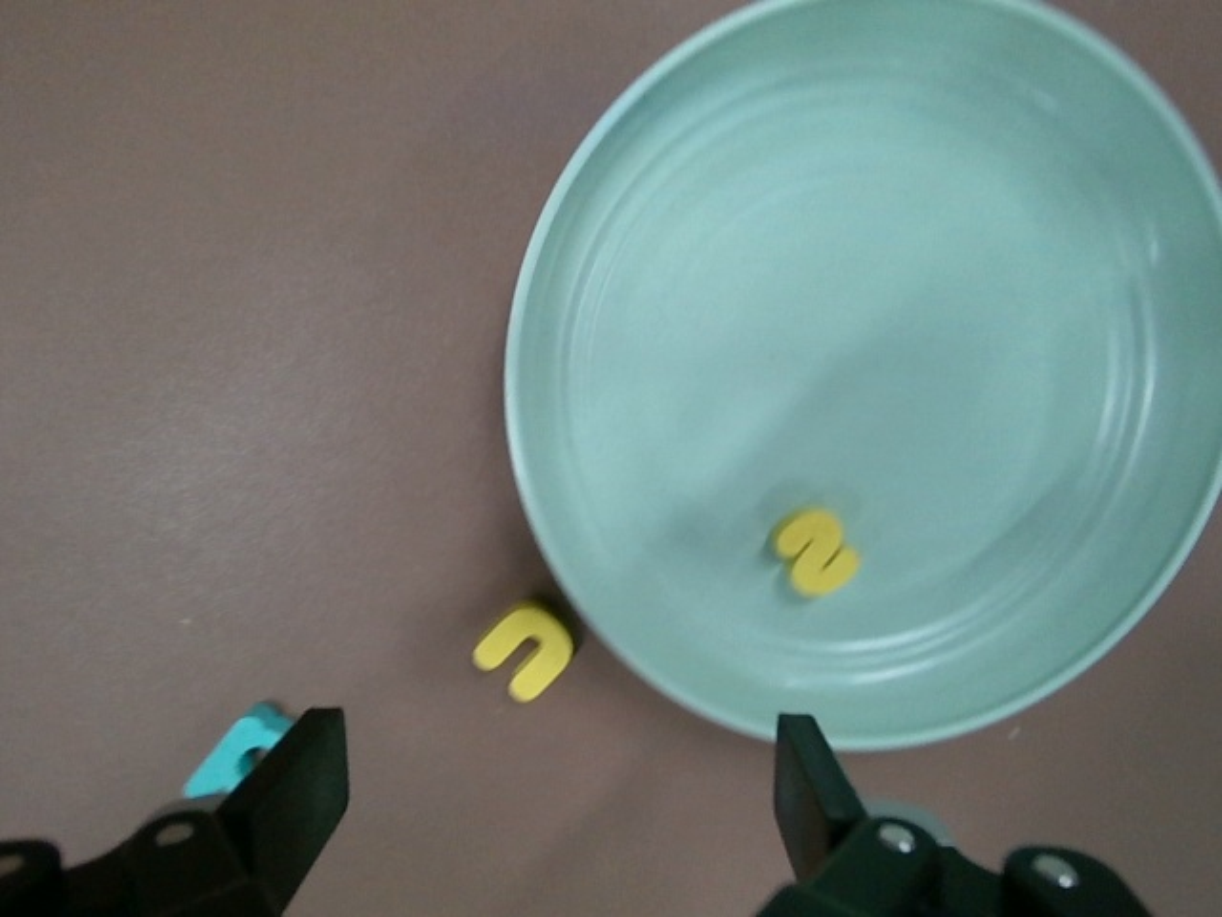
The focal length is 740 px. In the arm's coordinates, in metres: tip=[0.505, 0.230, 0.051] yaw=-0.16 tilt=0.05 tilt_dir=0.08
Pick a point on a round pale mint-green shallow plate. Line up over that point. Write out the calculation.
Round pale mint-green shallow plate: at (875, 262)
Going straight down, the gripper lands at: (567, 649)
Offset right in the image: about 0.089 m
Offset up in the image: about 0.110 m
Image right, in the arm's axes = (cos(yaw), sin(yaw)) = (cos(-0.16), sin(-0.16)) = (0.987, -0.159)
Image up, in the arm's axes = (-sin(yaw), cos(yaw)) = (0.159, 0.987)
Move = offset right * image right + offset up * image up = 0.089 * (0.987, -0.159) + 0.110 * (0.159, 0.987) = (0.105, 0.094) m
Target = tip + move = (0.505, 0.230) + (0.105, 0.094) = (0.610, 0.324) m
Distance to move = sqrt(0.105^2 + 0.094^2) = 0.141 m
Already lined up (within 0.02 m)? 0.141 >= 0.02, so no
